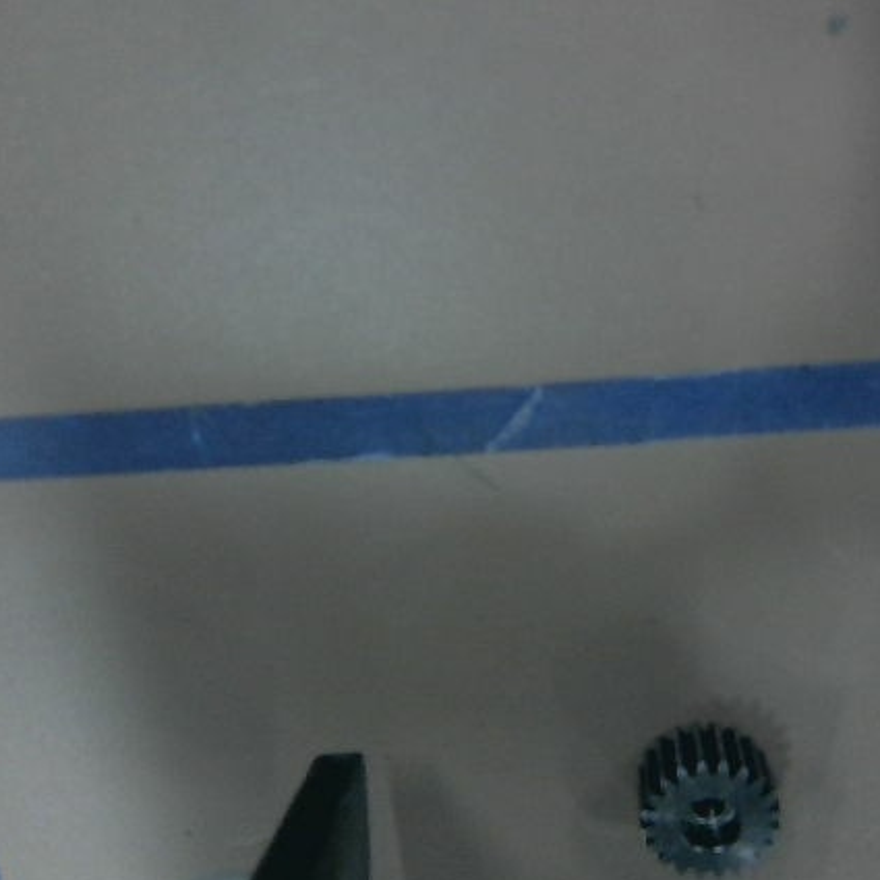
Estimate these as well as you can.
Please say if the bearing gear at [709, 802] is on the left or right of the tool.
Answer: right
